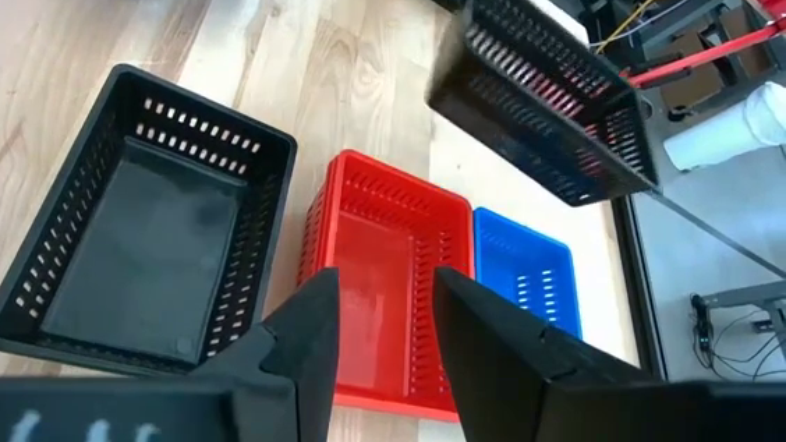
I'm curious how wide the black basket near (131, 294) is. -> I'd put it at 111 millimeters.
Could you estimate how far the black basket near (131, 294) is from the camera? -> It's about 254 millimeters away.
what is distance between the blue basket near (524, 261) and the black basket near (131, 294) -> roughly 315 millimeters
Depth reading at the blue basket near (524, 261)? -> I'd estimate 399 millimeters.
